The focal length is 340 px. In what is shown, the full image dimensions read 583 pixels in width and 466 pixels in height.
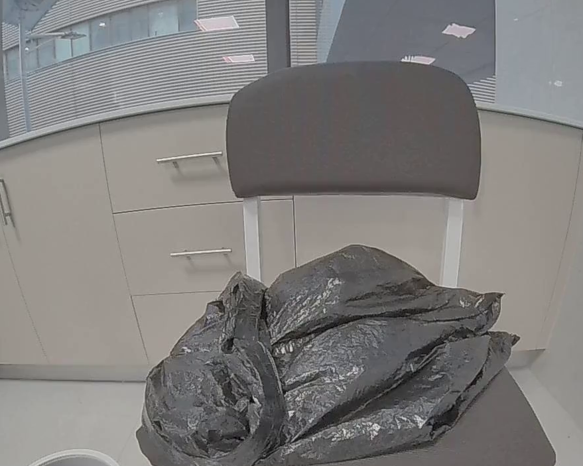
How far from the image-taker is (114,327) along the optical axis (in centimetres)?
90.1

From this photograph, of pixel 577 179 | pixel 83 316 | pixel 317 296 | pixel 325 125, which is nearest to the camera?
pixel 317 296

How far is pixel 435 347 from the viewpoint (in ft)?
0.944

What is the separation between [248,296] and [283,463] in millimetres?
218

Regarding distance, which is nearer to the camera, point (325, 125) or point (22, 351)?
point (325, 125)

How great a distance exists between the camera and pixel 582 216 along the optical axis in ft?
2.581

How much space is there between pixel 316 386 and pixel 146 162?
0.715 meters

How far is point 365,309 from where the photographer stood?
0.377 meters

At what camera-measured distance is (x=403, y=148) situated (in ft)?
1.663

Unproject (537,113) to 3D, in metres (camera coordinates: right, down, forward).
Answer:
(0.591, -0.327, 0.742)

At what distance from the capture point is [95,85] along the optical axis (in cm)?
124.9

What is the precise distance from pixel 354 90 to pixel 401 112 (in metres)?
0.075

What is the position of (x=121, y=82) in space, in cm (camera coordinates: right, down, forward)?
(-64.8, -60.8, 126.3)

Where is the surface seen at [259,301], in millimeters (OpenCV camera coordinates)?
(-40, 83, 414)

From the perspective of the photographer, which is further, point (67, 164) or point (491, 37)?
point (491, 37)

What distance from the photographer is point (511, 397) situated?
0.870ft

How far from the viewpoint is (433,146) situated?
498 mm

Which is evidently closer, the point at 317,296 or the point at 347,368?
the point at 347,368

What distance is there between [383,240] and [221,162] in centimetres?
42.2

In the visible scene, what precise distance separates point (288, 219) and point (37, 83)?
129.6cm

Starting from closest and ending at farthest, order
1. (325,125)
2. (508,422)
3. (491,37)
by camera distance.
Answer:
(508,422)
(325,125)
(491,37)

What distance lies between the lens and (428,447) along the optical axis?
21.3 cm

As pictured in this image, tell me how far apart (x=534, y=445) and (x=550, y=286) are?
84.6cm
